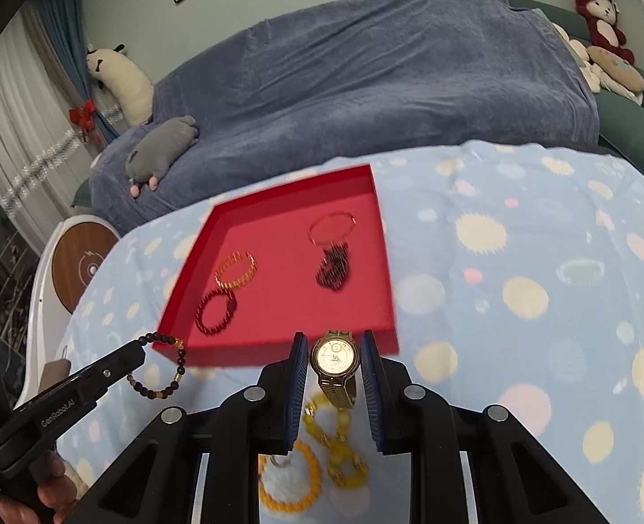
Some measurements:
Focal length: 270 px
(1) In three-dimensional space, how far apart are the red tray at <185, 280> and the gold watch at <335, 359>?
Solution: 27 cm
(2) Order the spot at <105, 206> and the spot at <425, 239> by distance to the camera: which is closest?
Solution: The spot at <425, 239>
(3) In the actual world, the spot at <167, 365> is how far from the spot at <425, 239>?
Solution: 34 cm
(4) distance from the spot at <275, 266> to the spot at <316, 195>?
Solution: 12 cm
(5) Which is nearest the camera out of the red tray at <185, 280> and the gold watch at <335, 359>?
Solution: The gold watch
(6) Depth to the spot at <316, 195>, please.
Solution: 38 cm
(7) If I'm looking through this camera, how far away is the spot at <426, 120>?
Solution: 74 cm
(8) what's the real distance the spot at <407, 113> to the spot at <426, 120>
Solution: 6 cm
